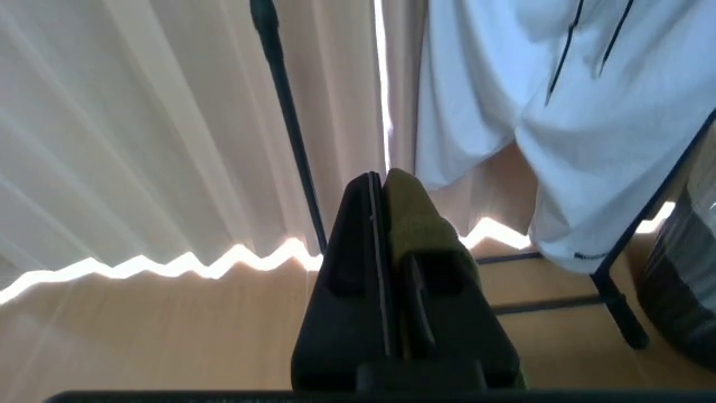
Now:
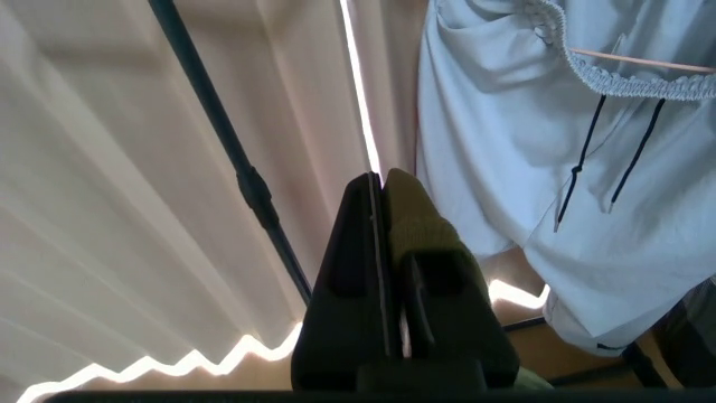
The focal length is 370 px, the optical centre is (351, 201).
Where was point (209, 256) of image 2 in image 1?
[214, 132]
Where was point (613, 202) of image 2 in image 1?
[604, 62]
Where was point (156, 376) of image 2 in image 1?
[148, 276]
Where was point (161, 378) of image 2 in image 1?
[154, 278]
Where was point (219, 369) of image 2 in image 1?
[209, 272]
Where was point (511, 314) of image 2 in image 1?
[496, 248]
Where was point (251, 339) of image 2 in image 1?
[243, 248]
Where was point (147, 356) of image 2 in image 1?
[142, 255]
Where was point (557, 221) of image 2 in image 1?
[549, 92]
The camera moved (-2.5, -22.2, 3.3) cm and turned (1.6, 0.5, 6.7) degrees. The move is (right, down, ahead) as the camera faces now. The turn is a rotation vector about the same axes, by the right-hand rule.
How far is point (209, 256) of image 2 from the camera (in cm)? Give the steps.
In image 1: (214, 132)
Lens distortion: small
With the camera's turn undone = (214, 132) rotated by (-1.6, -0.5, -6.7) degrees = (204, 159)
Shift in y = 159 - 256 = -97 px
Pixels from centre = 159 - 201 = -42 px
Depth = (focal length · move down - pixels from centre · move ahead) / shift = (370 · (-22.2) - (-42) · 3.3) / (-97) = (-8214 - (-138.6)) / (-97) = -8075.4 / (-97) = 83.3 cm
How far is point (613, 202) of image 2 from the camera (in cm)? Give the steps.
In image 1: (604, 62)
Lens distortion: small
With the camera's turn undone = (604, 62) rotated by (-1.6, -0.5, -6.7) degrees = (580, 47)
Shift in y = 47 - 202 = -155 px
Pixels from centre = 47 - 201 = -154 px
Depth = (focal length · move down - pixels from centre · move ahead) / shift = (370 · (-22.2) - (-154) · 3.3) / (-155) = (-8214 - (-508.2)) / (-155) = -7705.8 / (-155) = 49.7 cm
